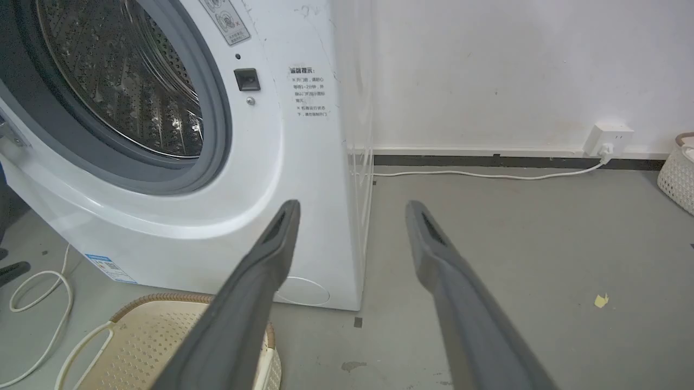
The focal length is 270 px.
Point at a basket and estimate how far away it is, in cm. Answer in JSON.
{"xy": [150, 325], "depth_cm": 47.5}
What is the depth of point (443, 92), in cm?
74.2
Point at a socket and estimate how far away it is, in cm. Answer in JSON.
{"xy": [608, 133], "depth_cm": 72.4}
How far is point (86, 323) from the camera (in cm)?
58.8
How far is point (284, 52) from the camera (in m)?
0.23
